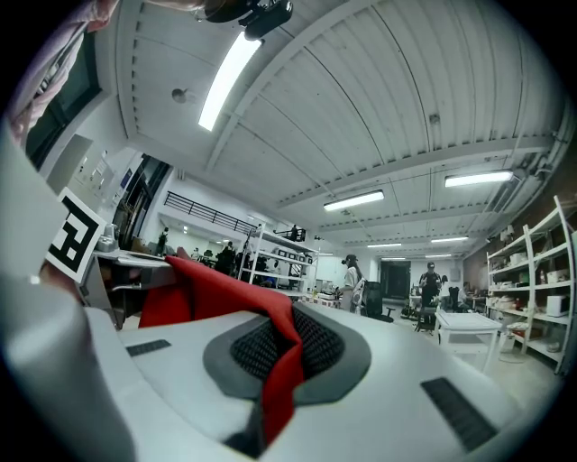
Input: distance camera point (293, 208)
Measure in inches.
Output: 155in.
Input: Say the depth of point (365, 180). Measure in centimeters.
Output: 203cm.
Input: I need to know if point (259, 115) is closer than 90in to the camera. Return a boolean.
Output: True
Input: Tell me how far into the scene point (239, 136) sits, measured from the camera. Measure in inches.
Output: 72in.
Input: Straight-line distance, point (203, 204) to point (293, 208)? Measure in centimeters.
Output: 573cm.
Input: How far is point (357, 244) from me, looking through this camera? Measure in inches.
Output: 195in.
